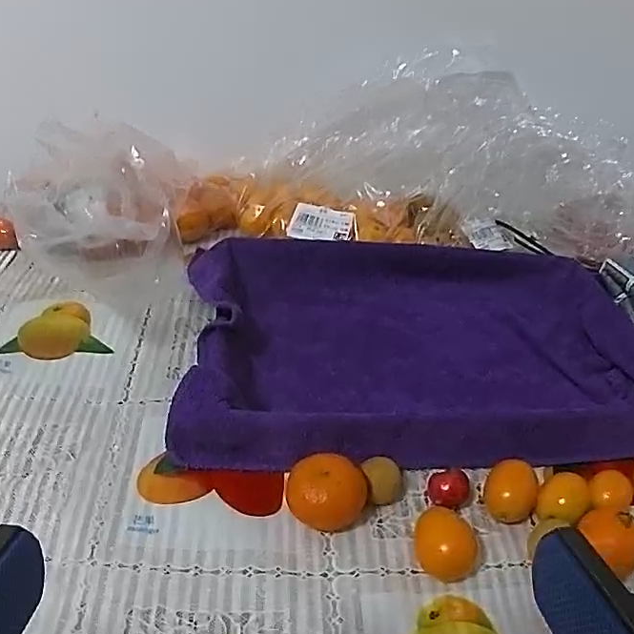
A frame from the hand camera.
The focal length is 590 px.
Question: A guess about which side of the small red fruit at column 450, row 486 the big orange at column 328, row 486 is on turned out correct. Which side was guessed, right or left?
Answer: Left.

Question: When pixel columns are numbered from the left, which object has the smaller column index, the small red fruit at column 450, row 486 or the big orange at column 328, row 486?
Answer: The big orange.

